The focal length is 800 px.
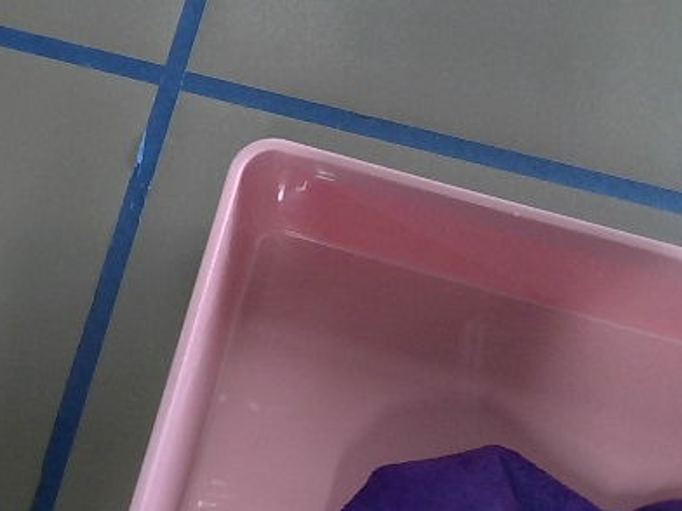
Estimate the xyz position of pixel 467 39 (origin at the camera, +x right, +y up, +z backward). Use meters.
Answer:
(0.060, 0.104, -0.386)

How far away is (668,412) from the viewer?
364 mm

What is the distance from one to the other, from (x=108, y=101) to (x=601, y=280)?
22.5 centimetres

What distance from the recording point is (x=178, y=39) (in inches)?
14.61

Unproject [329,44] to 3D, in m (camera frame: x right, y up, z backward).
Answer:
(-0.005, 0.101, -0.378)

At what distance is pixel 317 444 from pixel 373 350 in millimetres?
46

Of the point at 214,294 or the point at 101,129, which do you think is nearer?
the point at 214,294

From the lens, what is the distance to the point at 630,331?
36.7 cm

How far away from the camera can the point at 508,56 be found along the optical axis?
38.6cm

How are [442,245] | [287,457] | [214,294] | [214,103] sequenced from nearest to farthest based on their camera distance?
[214,294] < [442,245] < [287,457] < [214,103]

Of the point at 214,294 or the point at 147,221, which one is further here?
the point at 147,221

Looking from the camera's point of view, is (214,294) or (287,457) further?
(287,457)

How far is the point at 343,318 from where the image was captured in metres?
0.356

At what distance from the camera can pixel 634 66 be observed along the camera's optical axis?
0.392 meters

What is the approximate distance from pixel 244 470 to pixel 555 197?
0.184m

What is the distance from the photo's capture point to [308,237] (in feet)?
1.170

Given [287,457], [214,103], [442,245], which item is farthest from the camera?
[214,103]

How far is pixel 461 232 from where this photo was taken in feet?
0.984

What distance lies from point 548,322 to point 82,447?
0.208 meters

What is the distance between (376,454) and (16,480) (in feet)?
0.498

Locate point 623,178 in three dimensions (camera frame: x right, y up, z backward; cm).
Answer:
(12.9, 3.6, -38.3)

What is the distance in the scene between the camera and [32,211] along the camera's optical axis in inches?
13.84

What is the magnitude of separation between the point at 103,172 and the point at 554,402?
8.73 inches
